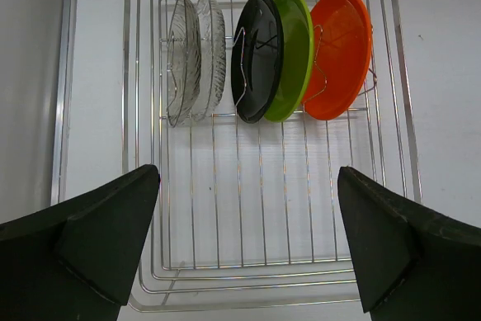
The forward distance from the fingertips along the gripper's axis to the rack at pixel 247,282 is 3.8 cm.
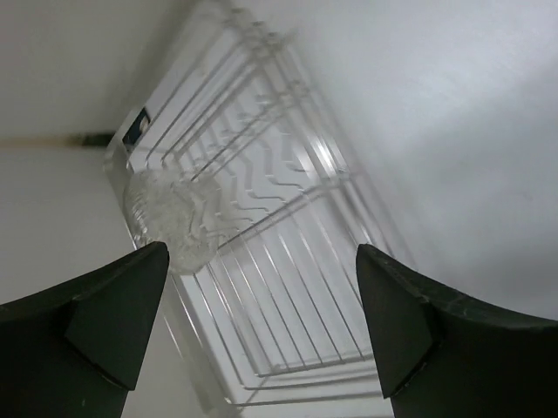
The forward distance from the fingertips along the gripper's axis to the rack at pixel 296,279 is 13.3 cm.
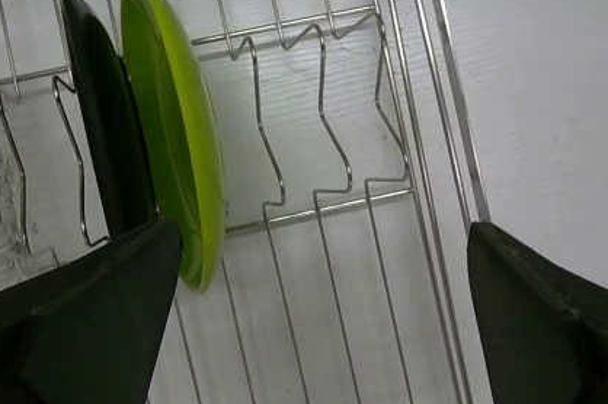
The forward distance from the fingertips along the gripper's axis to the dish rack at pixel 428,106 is 17.5 cm.
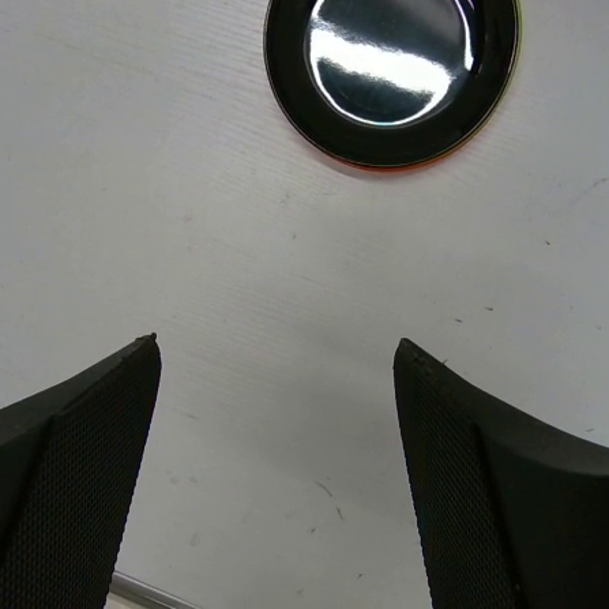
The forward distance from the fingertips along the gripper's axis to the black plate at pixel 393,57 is 24.3 cm.
